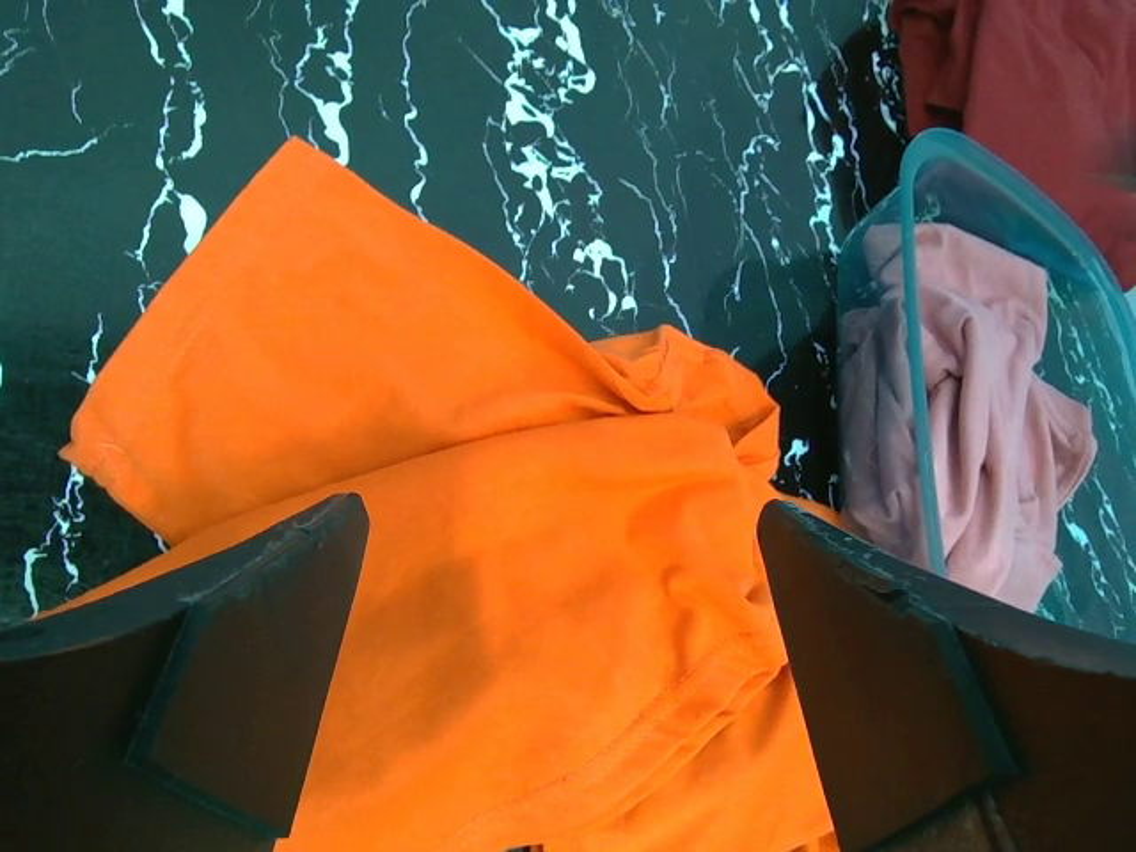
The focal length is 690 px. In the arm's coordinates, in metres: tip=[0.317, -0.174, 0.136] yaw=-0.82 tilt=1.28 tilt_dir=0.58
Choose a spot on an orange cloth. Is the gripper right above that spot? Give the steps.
Orange cloth: at (561, 675)
Where the gripper would land: (416, 584)
Error right in the image ≈ 0.052 m
Error up in the image ≈ -0.028 m
Image right, in the arm's axes = (cos(yaw), sin(yaw)) = (cos(-0.82), sin(-0.82)) = (0.682, -0.731)
Image up, in the arm's axes = (-sin(yaw), cos(yaw)) = (0.731, 0.682)
Move = error right * image right + error up * image up = 0.052 * (0.682, -0.731) + (-0.028) * (0.731, 0.682) = (0.015, -0.057) m
Goal = tip + move = (0.317, -0.174) + (0.015, -0.057) = (0.332, -0.231) m
Distance to move = sqrt(0.015^2 + (-0.057)^2) = 0.059 m
Lined up (within 0.02 m)? 0.059 >= 0.02, so no
